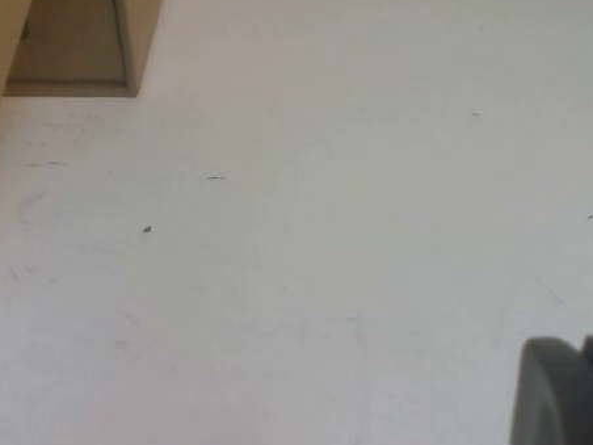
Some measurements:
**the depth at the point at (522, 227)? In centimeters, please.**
~35.0 centimeters

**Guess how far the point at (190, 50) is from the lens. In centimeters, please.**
~47.5 centimeters

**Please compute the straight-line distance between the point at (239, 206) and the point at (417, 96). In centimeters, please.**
~13.4 centimeters

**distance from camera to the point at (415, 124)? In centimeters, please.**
~41.3 centimeters

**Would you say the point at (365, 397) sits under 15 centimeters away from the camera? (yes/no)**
No

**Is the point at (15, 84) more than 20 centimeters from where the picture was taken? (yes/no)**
Yes

